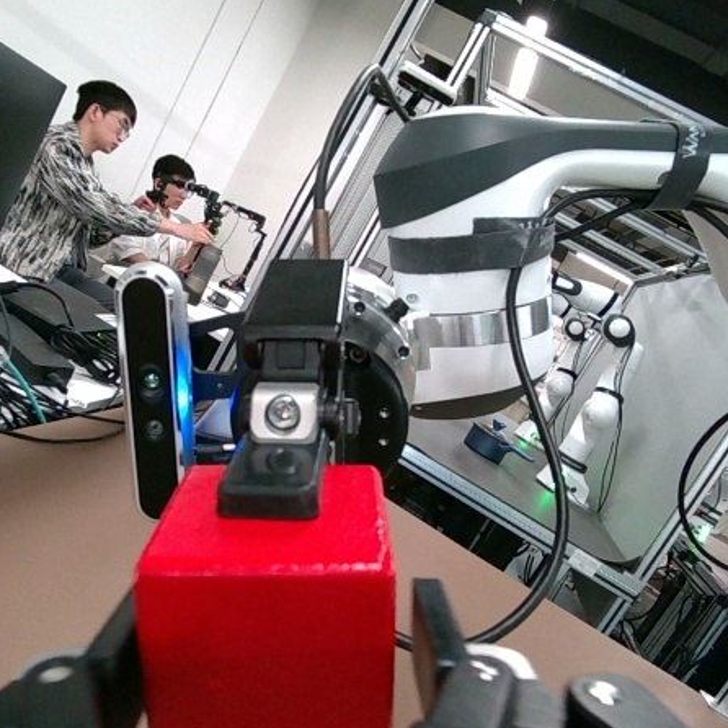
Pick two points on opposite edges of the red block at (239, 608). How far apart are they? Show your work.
True size ~ 4.5 cm
Edges: (137, 608), (394, 608)
Apparent size = 394 - 137 = 257 px
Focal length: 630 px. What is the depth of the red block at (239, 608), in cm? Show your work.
Distance from the camera = focal length * true size / apparent size = 630 * 4.5 / 257 = 11.0 cm
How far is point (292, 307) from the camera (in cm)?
16.1
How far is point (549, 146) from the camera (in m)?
0.372
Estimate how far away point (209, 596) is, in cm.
10.9
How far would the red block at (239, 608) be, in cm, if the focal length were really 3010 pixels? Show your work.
Distance from the camera = focal length * true size / apparent size = 3010 * 4.5 / 257 = 52.7 cm
